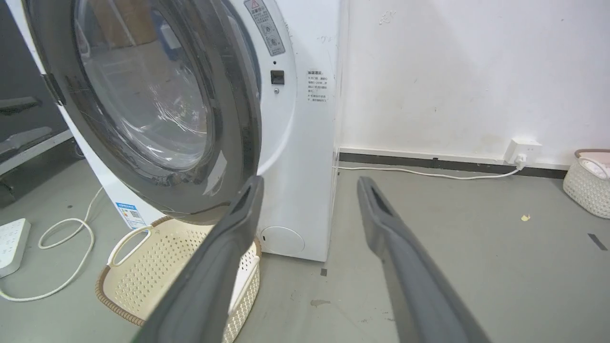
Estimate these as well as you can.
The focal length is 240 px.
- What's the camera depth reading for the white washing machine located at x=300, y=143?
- It's about 42.0 cm away.
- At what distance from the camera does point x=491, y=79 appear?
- That's 76.6 cm.
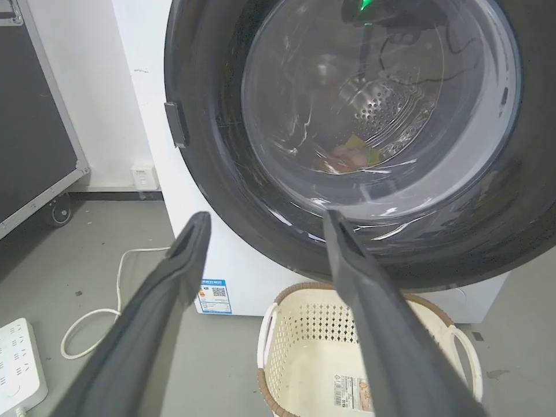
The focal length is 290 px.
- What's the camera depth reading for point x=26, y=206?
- It's about 84.9 cm away.
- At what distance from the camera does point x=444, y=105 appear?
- That's 38.6 cm.
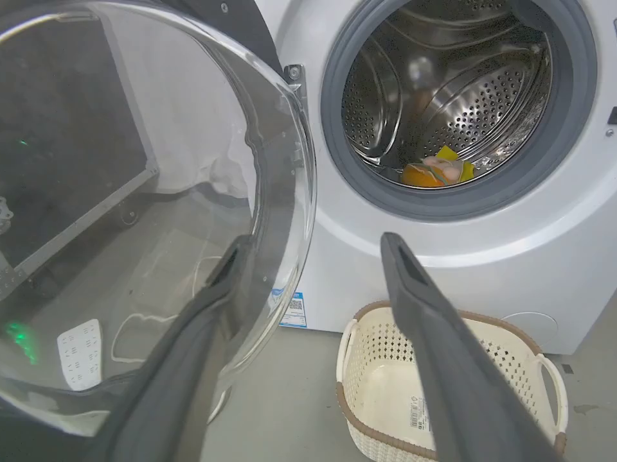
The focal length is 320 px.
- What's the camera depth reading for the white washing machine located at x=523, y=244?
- It's about 47.1 cm away.
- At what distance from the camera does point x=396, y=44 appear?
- That's 68.1 cm.
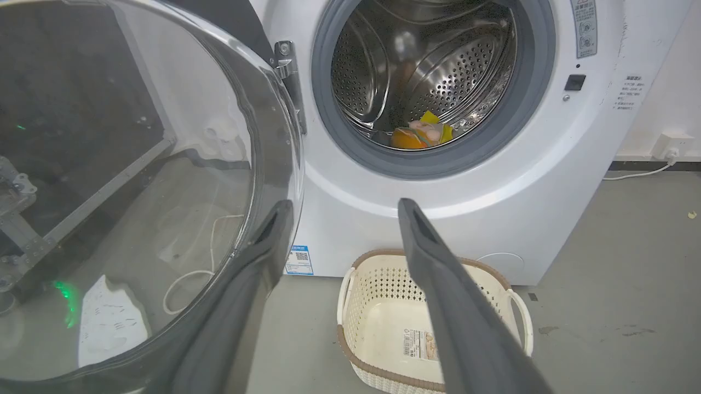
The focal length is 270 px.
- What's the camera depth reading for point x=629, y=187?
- It's about 90.2 cm away.
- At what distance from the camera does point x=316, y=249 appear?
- That's 61.0 cm.
